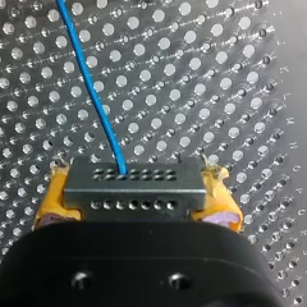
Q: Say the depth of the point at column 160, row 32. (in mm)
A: 297 millimeters.
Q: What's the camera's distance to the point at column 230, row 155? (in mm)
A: 323 millimeters.
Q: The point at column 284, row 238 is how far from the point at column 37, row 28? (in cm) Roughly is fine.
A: 27 centimeters.
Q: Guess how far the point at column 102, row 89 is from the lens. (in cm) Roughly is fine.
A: 32 centimeters.
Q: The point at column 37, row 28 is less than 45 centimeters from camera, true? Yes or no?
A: Yes.
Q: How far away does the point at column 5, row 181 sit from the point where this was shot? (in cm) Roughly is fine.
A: 36 centimeters.
